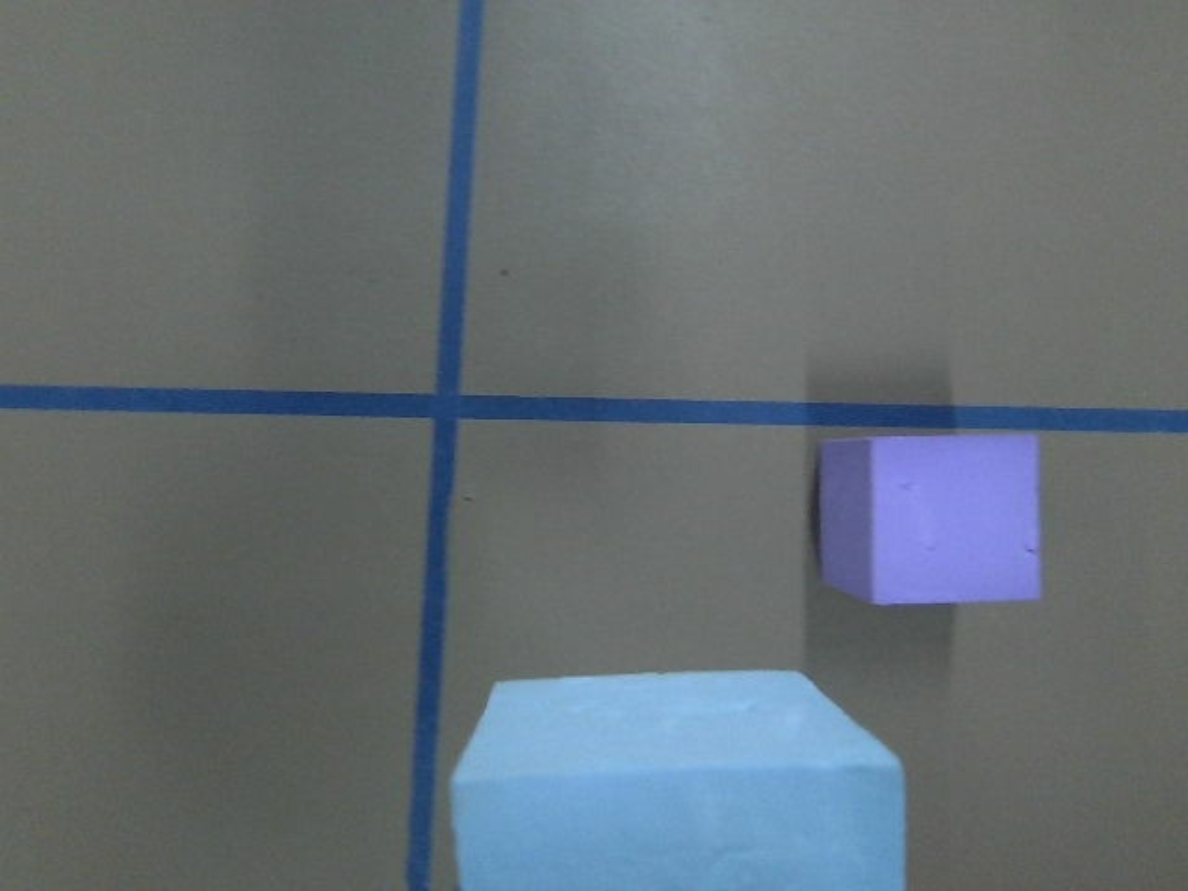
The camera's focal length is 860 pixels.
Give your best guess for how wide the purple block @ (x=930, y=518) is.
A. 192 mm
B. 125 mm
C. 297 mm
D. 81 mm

D

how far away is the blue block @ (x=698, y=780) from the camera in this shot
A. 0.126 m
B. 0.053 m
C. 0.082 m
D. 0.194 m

A

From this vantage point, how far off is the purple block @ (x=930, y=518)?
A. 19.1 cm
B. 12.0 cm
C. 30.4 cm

C

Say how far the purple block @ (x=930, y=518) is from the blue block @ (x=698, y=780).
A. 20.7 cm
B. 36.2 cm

A

